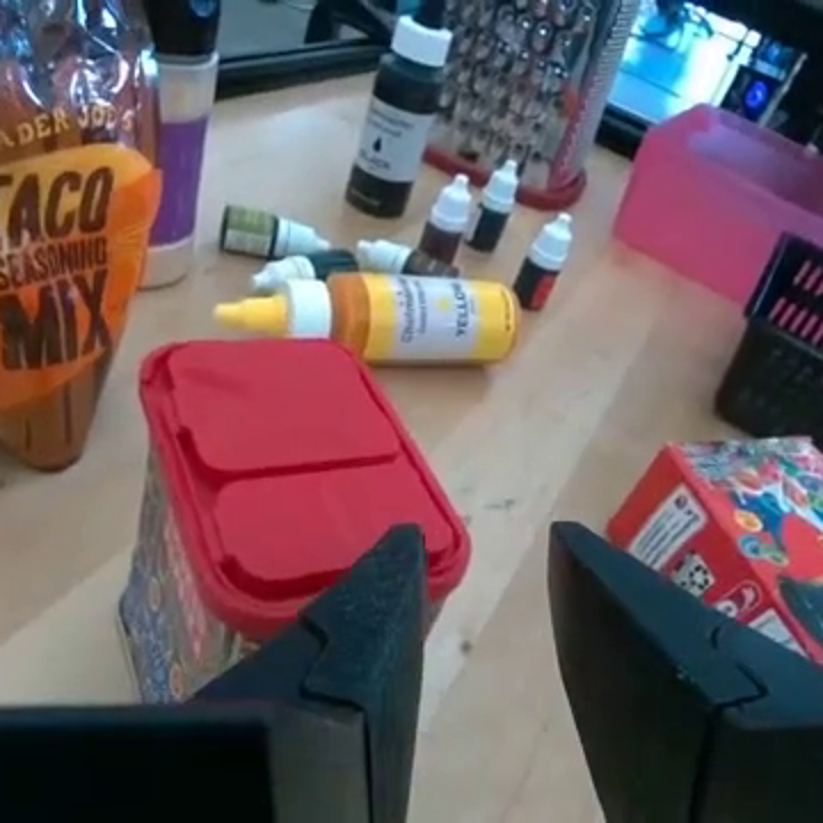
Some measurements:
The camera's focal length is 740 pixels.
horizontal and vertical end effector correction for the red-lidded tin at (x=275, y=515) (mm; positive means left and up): 32, 2
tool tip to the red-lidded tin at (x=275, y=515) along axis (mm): 7
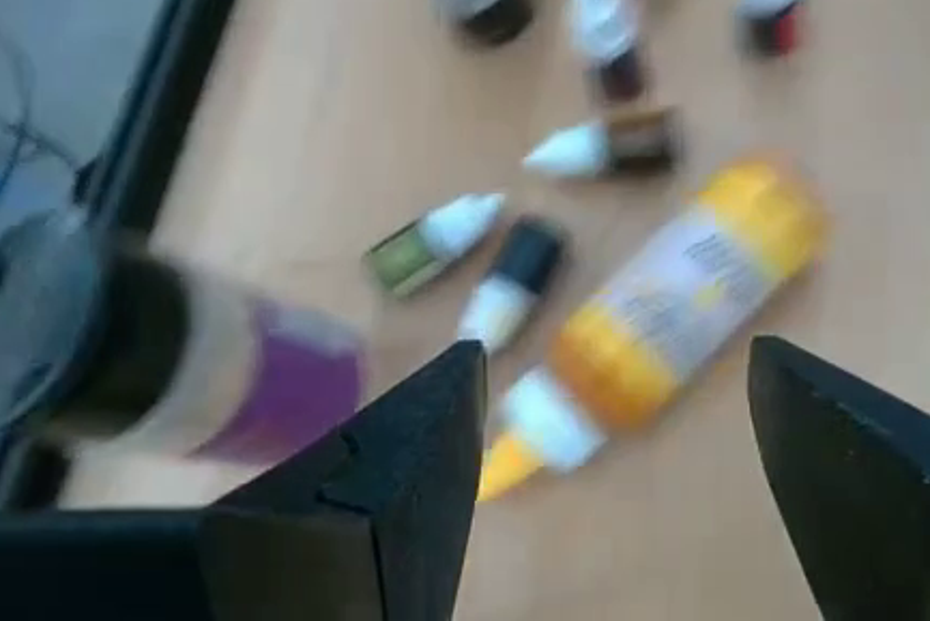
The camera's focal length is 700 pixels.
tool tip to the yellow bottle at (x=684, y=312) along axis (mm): 61
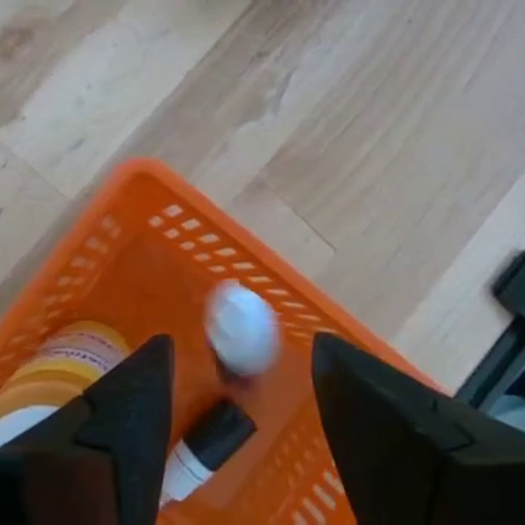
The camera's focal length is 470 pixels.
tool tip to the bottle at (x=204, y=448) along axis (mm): 42
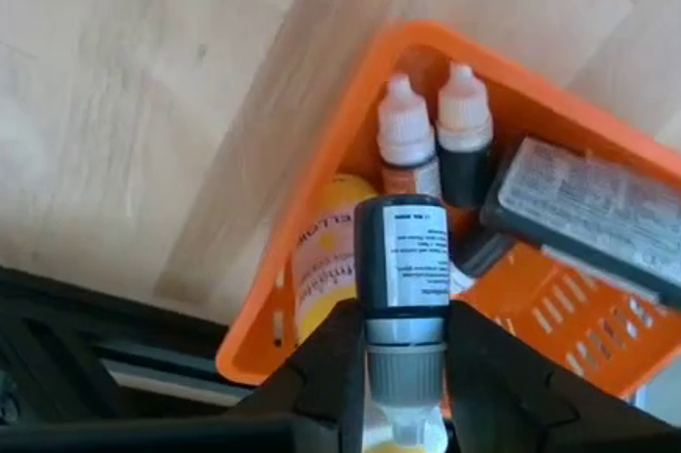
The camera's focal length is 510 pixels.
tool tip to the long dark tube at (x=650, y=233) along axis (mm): 44
